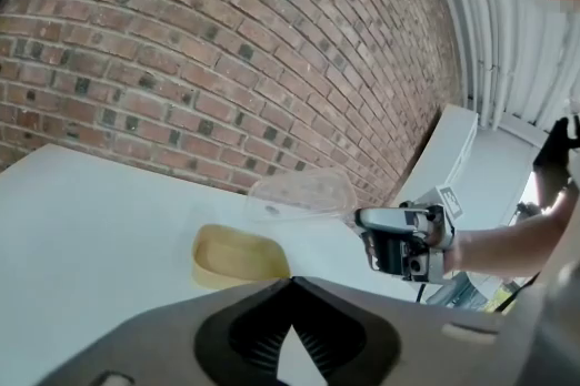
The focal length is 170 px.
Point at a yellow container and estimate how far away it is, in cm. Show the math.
Location: (230, 256)
Edges: (193, 256), (285, 256)
Size in the image = 285 − 193 = 92 px
Real size ≈ 16.7 cm
Depth = focal length × real size / size in the image = 170 × 16.7 / 92 = 30.9 cm
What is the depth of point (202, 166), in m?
0.474
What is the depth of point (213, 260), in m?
0.280
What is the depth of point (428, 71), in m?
0.741
